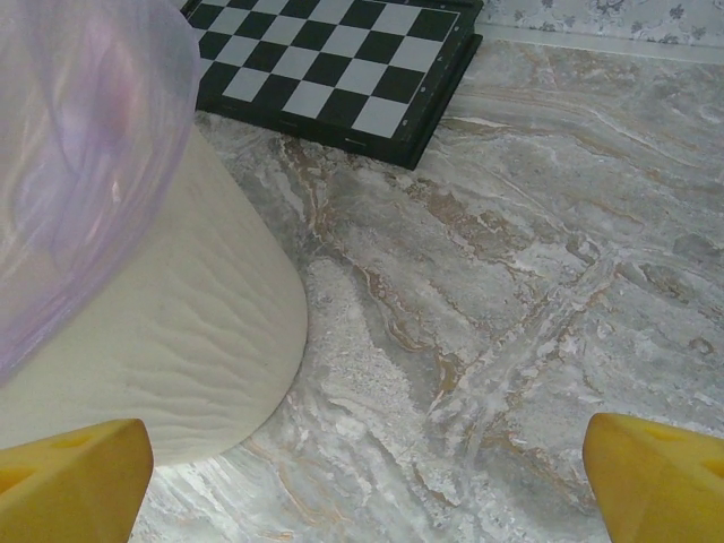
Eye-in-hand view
Input: In this picture, how far from the camera is point (x=93, y=138)? No need to be exact. Answer in a sentence.
Output: That's 134 mm.
Input: Is point (x=589, y=197) further away from the camera than the chessboard near (x=329, y=68)?
Output: no
Input: Which is the closer of the two, the marble bench near (x=509, y=284) or point (x=57, y=360)? Tell me briefly.
Output: Going with point (x=57, y=360).
Input: Depth reading at point (x=408, y=244)? No need to be exact. Tell me briefly.
Output: Depth: 391 mm.
Input: So how far away from us is point (x=597, y=170) in this picture? No need to be exact. Tell me briefly.
Output: Maybe 379 mm.
